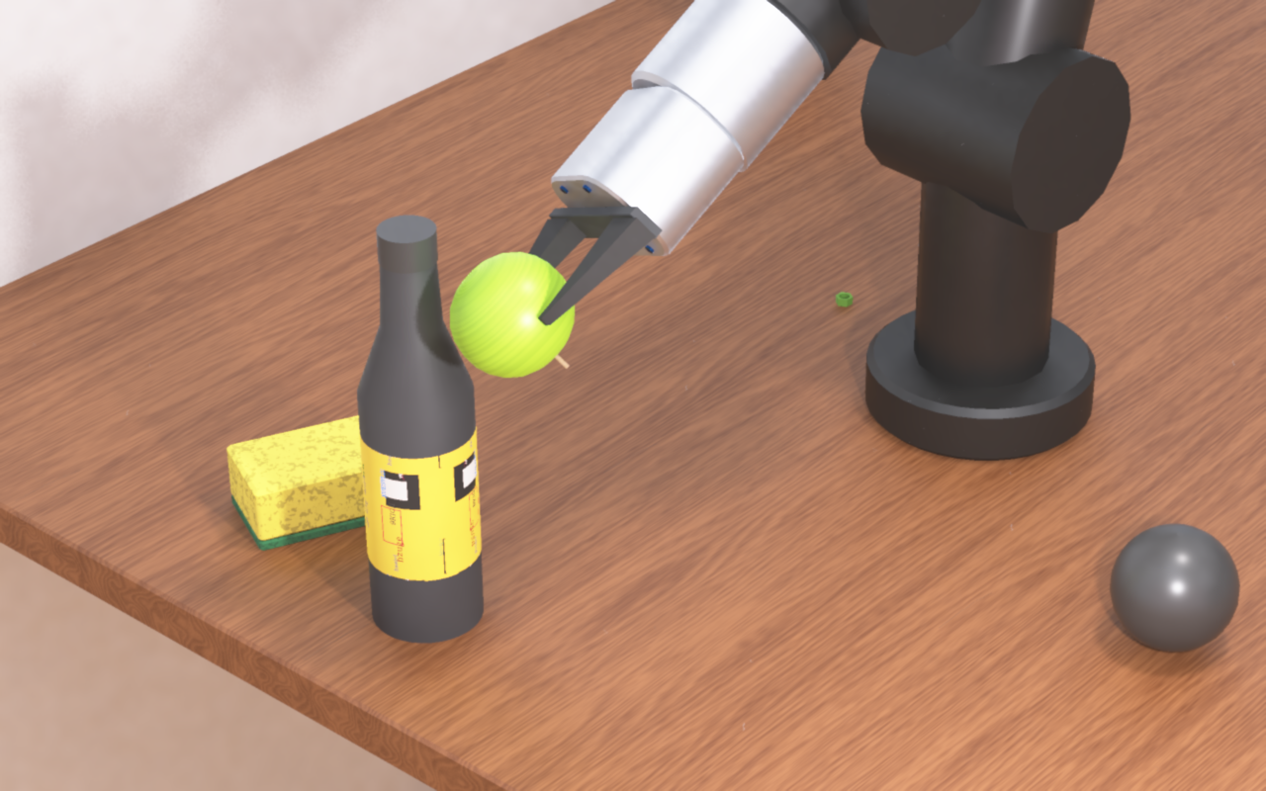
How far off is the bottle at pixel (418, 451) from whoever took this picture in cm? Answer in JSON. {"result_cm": 147}
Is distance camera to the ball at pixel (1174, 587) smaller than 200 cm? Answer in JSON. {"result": true}
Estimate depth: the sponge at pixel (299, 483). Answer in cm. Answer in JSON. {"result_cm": 160}
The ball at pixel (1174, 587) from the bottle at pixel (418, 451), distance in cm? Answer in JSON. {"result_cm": 39}
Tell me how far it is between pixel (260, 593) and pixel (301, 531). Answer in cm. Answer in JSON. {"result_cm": 5}
